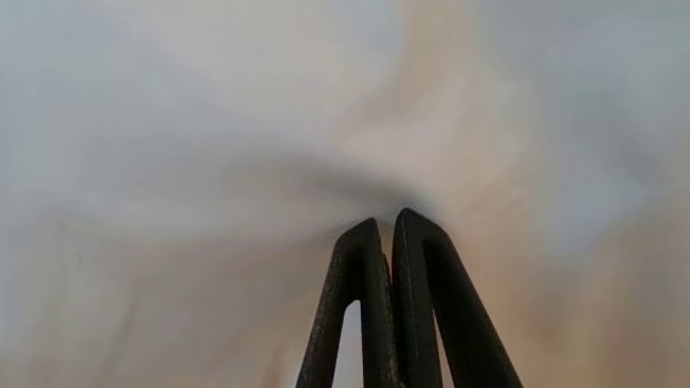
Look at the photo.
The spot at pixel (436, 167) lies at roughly 129 mm from the camera.
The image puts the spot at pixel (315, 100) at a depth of 128 mm.
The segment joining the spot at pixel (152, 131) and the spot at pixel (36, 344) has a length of 57 mm.
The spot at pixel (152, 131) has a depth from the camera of 131 mm.
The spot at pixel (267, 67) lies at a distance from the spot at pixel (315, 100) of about 11 mm.
